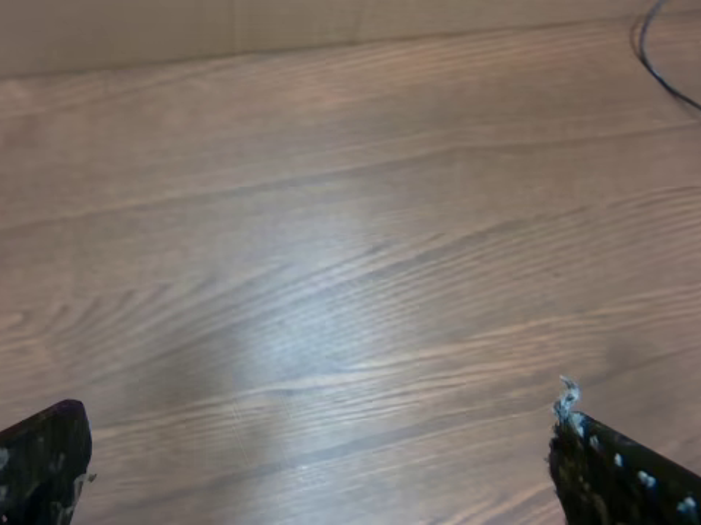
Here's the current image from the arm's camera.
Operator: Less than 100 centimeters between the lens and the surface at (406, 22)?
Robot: yes
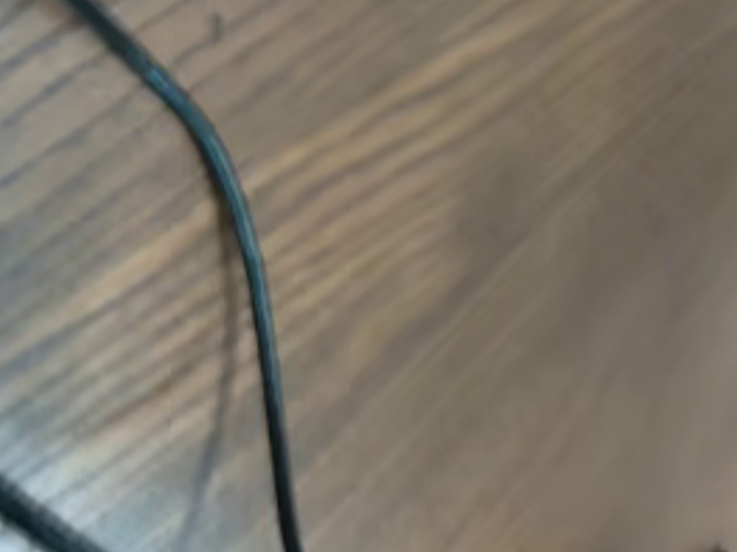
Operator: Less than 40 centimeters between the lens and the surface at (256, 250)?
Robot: yes
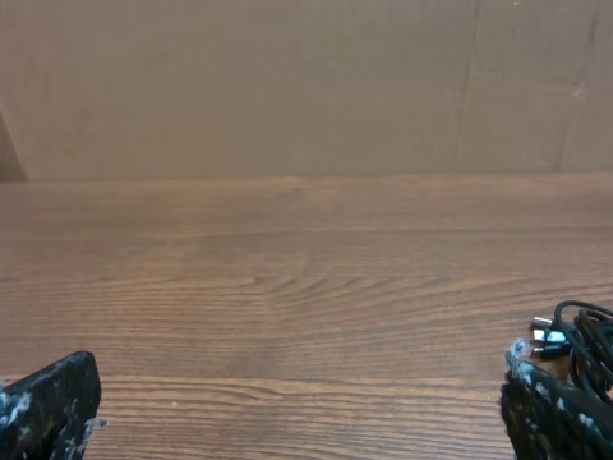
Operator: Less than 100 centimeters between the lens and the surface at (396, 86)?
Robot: yes
